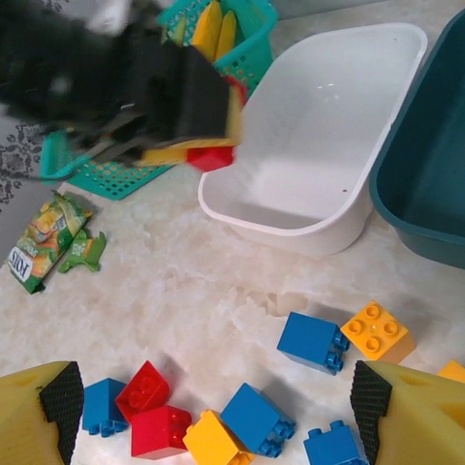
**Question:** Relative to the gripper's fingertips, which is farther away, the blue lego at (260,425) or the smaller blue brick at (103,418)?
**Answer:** The smaller blue brick

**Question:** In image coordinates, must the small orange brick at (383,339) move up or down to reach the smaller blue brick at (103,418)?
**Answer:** Down

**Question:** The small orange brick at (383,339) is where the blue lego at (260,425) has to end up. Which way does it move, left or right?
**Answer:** Right

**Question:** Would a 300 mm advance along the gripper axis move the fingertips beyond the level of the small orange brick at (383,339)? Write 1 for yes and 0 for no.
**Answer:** 1

